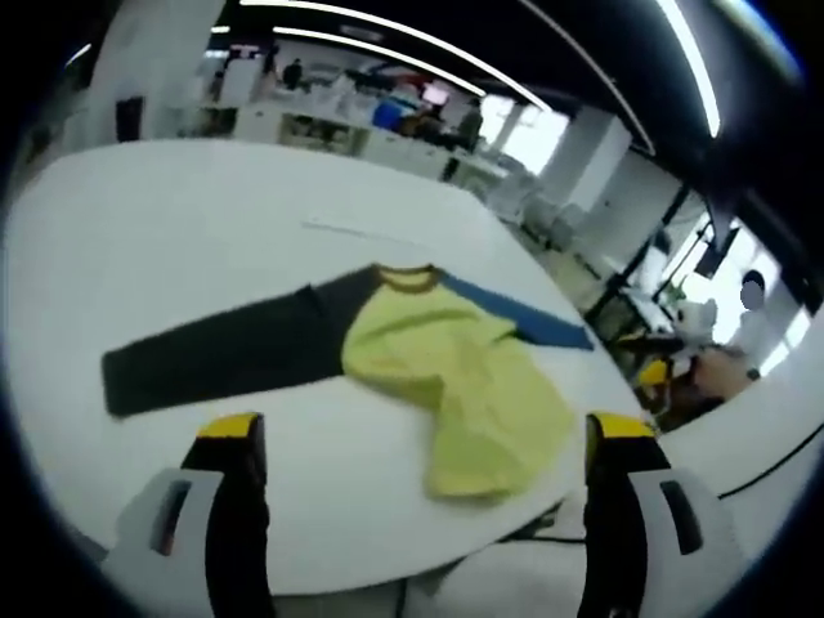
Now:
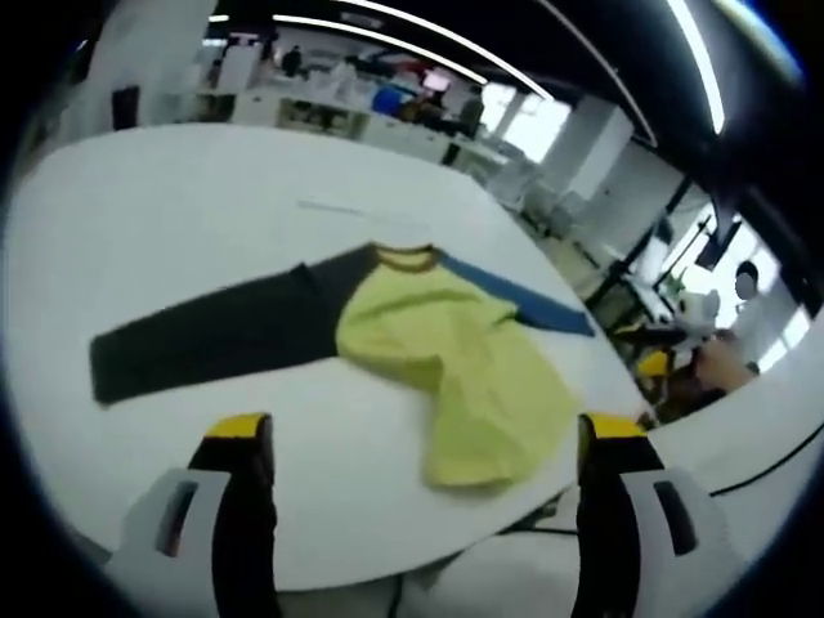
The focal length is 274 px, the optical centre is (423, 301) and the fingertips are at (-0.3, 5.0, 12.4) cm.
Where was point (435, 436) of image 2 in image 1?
[435, 451]
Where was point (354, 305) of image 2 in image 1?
[358, 326]
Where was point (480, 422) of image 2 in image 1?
[479, 438]
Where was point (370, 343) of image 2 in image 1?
[374, 363]
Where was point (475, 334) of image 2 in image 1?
[475, 352]
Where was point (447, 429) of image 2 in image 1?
[447, 444]
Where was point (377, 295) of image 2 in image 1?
[380, 316]
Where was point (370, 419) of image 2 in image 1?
[374, 435]
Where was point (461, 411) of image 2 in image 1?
[461, 427]
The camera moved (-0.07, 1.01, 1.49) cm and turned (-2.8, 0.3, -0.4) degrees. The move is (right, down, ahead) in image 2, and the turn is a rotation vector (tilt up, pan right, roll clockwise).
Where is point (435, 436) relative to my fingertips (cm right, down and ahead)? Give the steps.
Same point in image 1: (435, 451)
Lens distortion: too large to triangulate
Depth ≈ 25.5 cm
Right of the camera ≈ 1.2 cm
Down from the camera ≈ 13.7 cm
From the fingertips = (right, down, depth) − fingertips = (1.2, 13.7, 25.5) − (-0.3, 5.0, 12.4) = (1.5, 8.7, 13.1) cm
Would the fingertips close on that exact spot? no
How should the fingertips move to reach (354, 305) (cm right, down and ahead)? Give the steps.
Same point in image 1: (358, 326)
Lens distortion: small
Corrected for the turn = (358, 326) rotated by (2.8, -0.3, 0.4) degrees = (357, 312)
Parallax in y = 312 − 305 = 7 px, too small to triangulate
Depth ≈ 34.0 cm
Right of the camera = (x − centre x) × depth ÷ focal length = (354 − 423) × 34.0 ÷ 274 = -8.6 cm
Down from the camera = (y − centre y) × depth ÷ focal length = (305 − 301) × 34.0 ÷ 274 = 0.5 cm
From the fingertips = (right, down, depth) − fingertips = (-8.6, 0.5, 34.0) − (-0.3, 5.0, 12.4) = (-8.3, -4.5, 21.6) cm
Would the fingertips close on that exact spot? no
